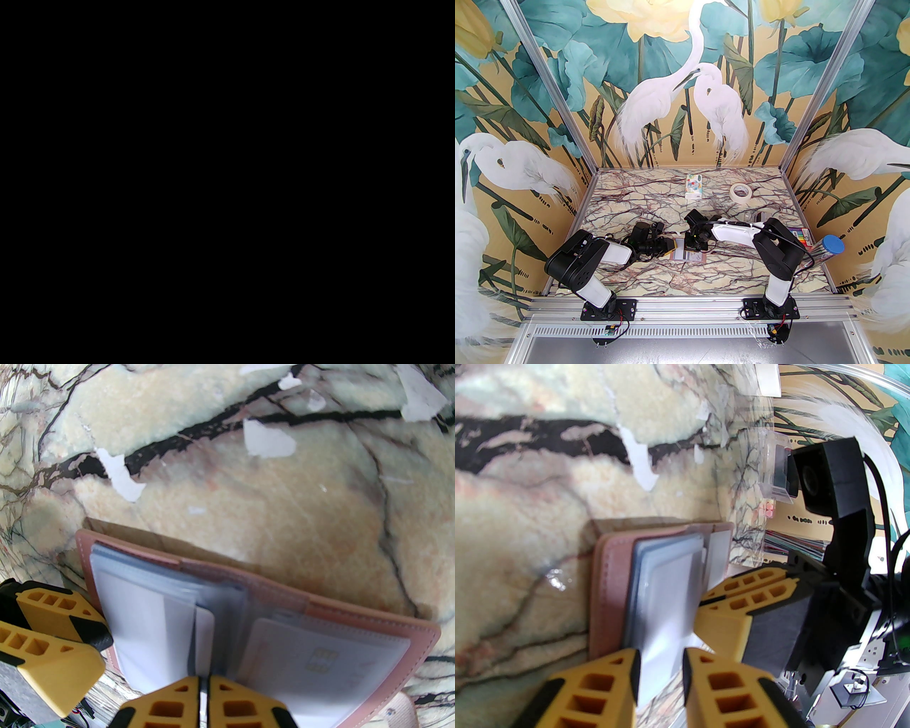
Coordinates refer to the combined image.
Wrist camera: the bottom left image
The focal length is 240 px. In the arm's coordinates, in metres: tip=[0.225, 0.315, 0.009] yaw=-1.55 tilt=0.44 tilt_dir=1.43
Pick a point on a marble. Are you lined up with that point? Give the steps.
Marble: at (270, 442)
Spot straight below the gripper: (210, 665)
Offset right in the picture ≈ 0.014 m
Offset up in the picture ≈ 0.084 m
Picture right, in the arm's axes = (cos(yaw), sin(yaw)) = (cos(-1.55), sin(-1.55)) = (0.021, -1.000)
Picture up, in the arm's axes = (-sin(yaw), cos(yaw)) = (1.000, 0.021)
Move = offset right · picture right + offset up · picture up = 0.014 · (0.021, -1.000) + 0.084 · (1.000, 0.021) = (0.084, -0.012) m
New position = tip + move = (0.225, 0.315) + (0.084, -0.012) = (0.309, 0.303) m
Distance to move = √(0.084² + (-0.012)²) = 0.085 m
Lined up (within 0.02 m)? 0.085 ≥ 0.02, so no
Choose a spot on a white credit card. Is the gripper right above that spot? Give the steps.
White credit card: at (205, 634)
Spot straight below the gripper: (210, 665)
Offset right in the picture ≈ -0.002 m
Offset up in the picture ≈ 0.019 m
Picture right, in the arm's axes = (cos(yaw), sin(yaw)) = (cos(-1.55), sin(-1.55)) = (0.021, -1.000)
Picture up, in the arm's axes = (-sin(yaw), cos(yaw)) = (1.000, 0.021)
Move = offset right · picture right + offset up · picture up = -0.002 · (0.021, -1.000) + 0.019 · (1.000, 0.021) = (0.019, 0.002) m
New position = tip + move = (0.225, 0.315) + (0.019, 0.002) = (0.244, 0.317) m
Distance to move = √(0.019² + 0.002²) = 0.019 m
Lined up (within 0.02 m)? 0.019 < 0.02, so yes
